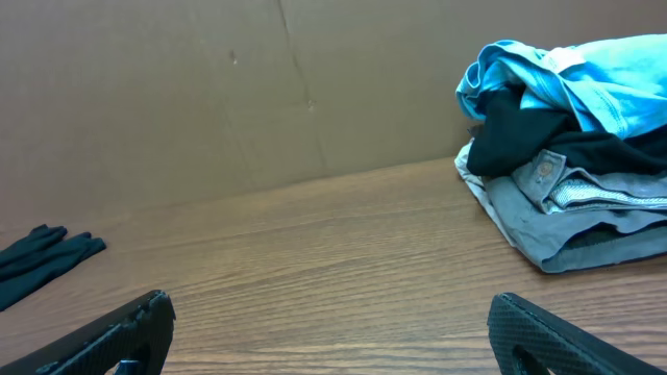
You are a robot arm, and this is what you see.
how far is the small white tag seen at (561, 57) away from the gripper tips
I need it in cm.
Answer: About 38.0 centimeters.
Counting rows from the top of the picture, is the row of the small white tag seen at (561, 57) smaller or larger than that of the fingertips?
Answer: The row number is smaller for the small white tag seen at (561, 57).
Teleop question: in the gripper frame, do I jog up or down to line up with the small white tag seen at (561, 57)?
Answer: The gripper should go up.
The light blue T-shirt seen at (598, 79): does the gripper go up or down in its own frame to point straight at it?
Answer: Shift up.
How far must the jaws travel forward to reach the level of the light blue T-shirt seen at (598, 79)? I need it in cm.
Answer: Approximately 27.5 centimeters.
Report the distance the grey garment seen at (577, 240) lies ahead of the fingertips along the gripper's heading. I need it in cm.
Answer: 18.5 centimeters or so.
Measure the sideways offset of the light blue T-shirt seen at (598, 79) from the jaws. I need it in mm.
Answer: Best guess: 264 millimeters to the right.
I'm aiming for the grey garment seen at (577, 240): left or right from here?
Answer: Going by the photo, right.
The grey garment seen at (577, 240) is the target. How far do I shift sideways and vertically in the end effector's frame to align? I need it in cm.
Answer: Go 22.2 centimeters to the right and 9.9 centimeters down.
